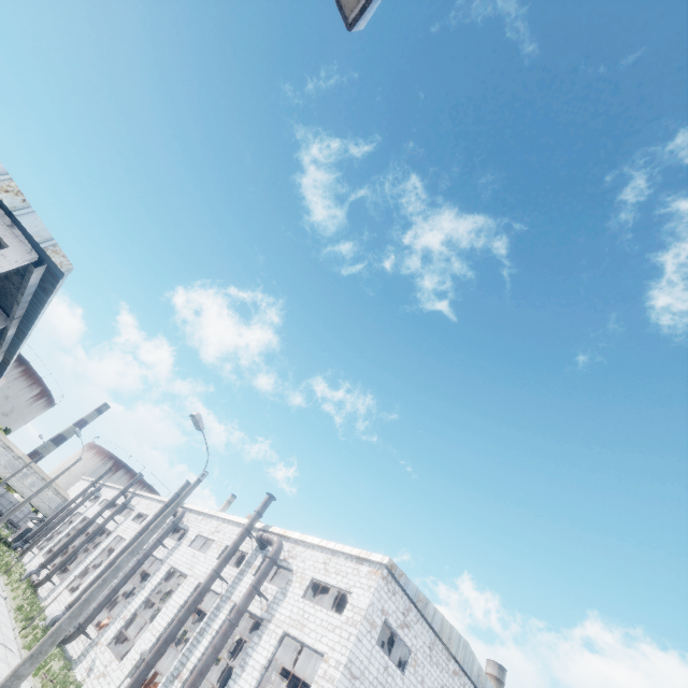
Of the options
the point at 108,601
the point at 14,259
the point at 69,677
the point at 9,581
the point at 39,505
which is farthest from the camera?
the point at 39,505

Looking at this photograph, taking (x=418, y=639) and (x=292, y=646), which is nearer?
(x=418, y=639)

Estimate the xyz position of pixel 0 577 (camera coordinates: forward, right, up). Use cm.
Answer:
(2739, -2735, -1862)

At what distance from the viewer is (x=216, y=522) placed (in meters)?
27.2

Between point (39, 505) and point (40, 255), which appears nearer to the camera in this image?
point (40, 255)

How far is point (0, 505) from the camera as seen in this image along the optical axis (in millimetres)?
63062

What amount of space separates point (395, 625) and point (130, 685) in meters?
13.4

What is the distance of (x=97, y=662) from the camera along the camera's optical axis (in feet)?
69.2

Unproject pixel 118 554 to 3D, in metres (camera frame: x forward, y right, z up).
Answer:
(28.41, -18.60, -17.35)

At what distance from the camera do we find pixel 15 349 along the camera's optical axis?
15547 mm

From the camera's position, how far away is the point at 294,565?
19.6 m

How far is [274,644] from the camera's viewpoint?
16266 millimetres

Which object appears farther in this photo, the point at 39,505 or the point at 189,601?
the point at 39,505

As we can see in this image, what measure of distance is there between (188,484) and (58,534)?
27446mm

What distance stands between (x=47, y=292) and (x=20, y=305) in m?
2.10

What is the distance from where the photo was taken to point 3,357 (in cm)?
1778

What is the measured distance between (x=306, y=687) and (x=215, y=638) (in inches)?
833

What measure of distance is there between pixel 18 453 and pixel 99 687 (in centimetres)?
4489

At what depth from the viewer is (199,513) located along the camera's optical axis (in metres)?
29.7

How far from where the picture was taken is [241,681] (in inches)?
615

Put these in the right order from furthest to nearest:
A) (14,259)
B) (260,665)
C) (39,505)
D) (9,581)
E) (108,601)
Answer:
(39,505) > (9,581) > (108,601) > (260,665) > (14,259)

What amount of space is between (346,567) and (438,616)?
6038 millimetres

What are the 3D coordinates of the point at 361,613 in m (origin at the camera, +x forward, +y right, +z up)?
(15.41, 0.79, -12.07)
